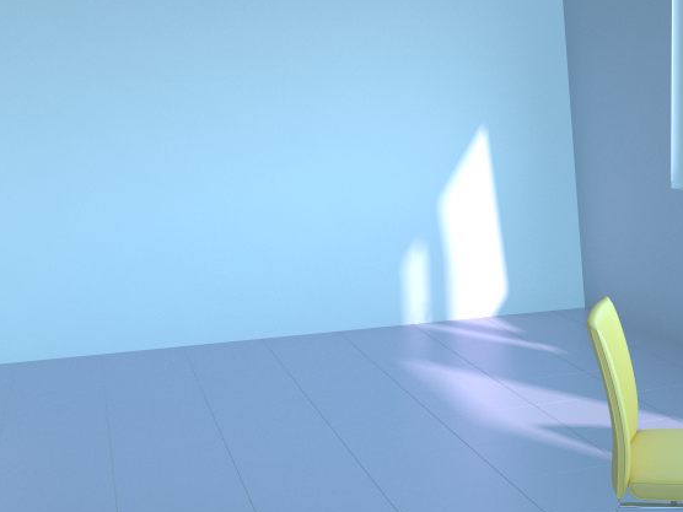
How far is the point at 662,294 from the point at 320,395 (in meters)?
1.72

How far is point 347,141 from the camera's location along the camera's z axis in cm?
551

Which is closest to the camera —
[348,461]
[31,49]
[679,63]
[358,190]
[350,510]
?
[350,510]

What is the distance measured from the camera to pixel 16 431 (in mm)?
4186

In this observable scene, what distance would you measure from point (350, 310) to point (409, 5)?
1575mm

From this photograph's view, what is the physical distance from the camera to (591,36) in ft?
18.0

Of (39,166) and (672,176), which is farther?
(39,166)

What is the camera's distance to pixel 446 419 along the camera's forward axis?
13.1 ft

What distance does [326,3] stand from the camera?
549 centimetres

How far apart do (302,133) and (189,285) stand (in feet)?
3.07

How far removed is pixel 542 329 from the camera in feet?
17.5

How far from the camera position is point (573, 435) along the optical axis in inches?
146

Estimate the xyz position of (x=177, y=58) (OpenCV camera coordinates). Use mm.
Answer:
(-776, -940, 5335)

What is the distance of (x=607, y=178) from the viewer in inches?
214

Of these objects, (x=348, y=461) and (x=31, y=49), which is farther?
(x=31, y=49)

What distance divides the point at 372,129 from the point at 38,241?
5.58 feet

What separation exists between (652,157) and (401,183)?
50.8 inches

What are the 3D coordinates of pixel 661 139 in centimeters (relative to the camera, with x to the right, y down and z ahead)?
(145, -53, 487)

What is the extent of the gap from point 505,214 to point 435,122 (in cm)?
61

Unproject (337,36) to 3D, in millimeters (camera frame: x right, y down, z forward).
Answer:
(-17, -1092, 5506)

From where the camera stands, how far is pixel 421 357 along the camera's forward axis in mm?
4922

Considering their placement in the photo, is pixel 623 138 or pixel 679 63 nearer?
pixel 679 63

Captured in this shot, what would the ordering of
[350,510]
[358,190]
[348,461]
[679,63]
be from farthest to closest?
[358,190], [679,63], [348,461], [350,510]
